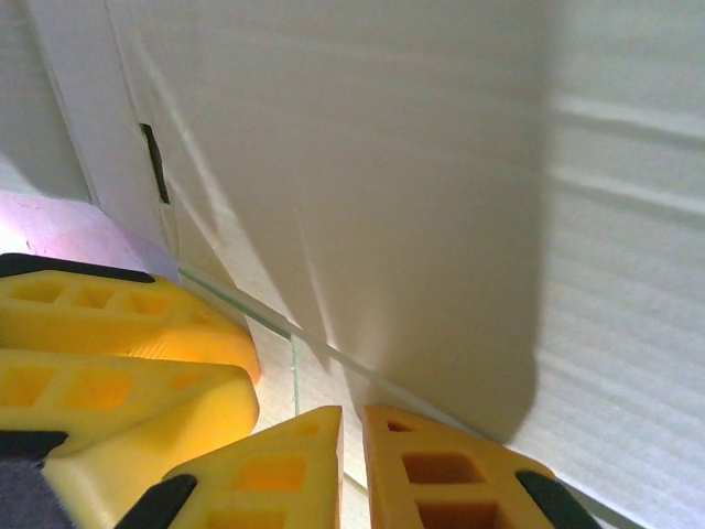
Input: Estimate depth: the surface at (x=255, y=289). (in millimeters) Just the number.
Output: 100
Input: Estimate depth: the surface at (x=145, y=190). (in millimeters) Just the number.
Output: 114
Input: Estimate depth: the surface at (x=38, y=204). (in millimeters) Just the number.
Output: 175
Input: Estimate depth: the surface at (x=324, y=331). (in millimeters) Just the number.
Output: 90
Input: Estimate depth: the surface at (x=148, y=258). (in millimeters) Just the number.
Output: 130
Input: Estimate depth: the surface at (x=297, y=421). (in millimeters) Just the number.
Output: 82
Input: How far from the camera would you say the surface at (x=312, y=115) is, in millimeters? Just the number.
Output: 68
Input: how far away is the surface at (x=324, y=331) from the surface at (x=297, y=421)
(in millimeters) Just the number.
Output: 18
